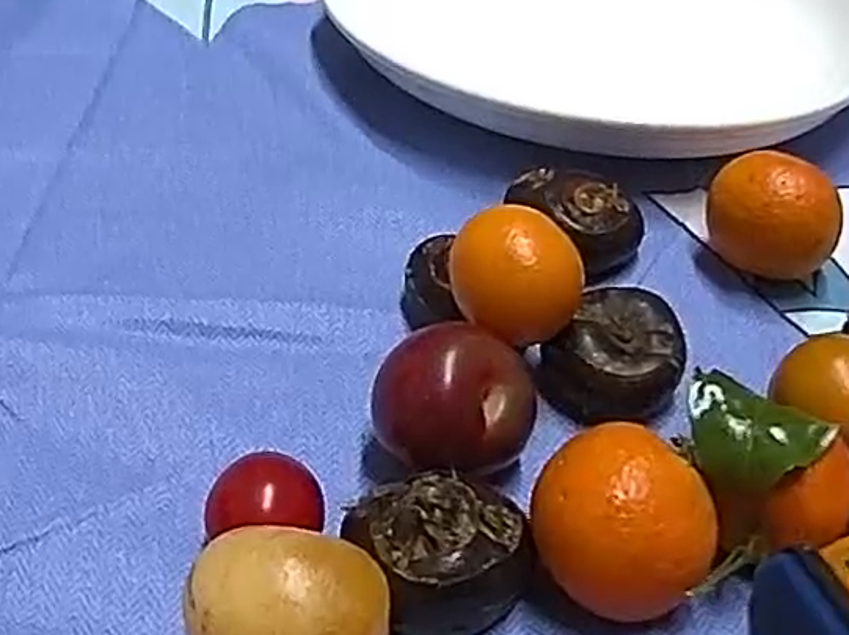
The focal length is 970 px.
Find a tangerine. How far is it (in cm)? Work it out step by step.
Location: (623, 511)
Edges: (559, 585), (685, 460)
Size in the image = √((685 − 559)² + (585 − 460)²) = 177 px
Physical size ≈ 3.9 cm
Depth = focal length × physical size ÷ size in the image = 970 × 3.9 ÷ 177 = 21.4 cm
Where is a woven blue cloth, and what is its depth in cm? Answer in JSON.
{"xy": [5, 264], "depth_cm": 32.1}
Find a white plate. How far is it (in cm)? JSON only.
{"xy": [564, 16], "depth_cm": 44.8}
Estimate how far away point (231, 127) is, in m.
0.385
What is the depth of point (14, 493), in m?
0.245
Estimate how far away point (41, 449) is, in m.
0.256
